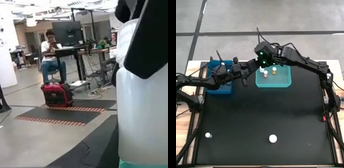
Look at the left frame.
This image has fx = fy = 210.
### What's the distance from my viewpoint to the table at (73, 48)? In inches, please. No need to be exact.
The range from the camera to the table at (73, 48) is 159 inches.

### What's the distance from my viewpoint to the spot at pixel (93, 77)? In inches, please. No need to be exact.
The range from the camera to the spot at pixel (93, 77) is 174 inches.

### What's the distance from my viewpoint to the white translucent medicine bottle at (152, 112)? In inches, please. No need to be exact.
The range from the camera to the white translucent medicine bottle at (152, 112) is 3 inches.

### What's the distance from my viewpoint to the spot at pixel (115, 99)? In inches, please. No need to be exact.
The range from the camera to the spot at pixel (115, 99) is 138 inches.

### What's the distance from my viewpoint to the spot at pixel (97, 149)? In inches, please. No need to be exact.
The range from the camera to the spot at pixel (97, 149) is 3 inches.

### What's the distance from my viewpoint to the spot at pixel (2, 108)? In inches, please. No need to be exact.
The range from the camera to the spot at pixel (2, 108) is 155 inches.

